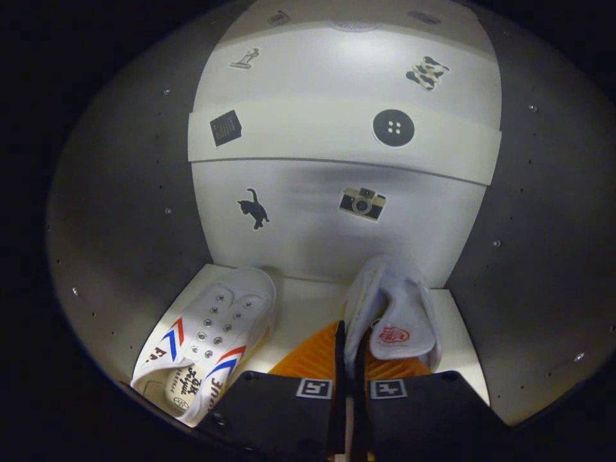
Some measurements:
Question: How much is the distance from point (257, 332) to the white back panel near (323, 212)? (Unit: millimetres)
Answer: about 142 millimetres

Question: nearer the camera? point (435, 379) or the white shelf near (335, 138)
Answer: point (435, 379)

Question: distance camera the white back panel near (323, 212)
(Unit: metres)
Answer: about 0.209 metres

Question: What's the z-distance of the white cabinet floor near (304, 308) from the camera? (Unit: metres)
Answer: about 0.206 metres

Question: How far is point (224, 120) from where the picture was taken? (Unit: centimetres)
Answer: about 18.2 centimetres

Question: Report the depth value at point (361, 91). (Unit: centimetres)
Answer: about 14.4 centimetres

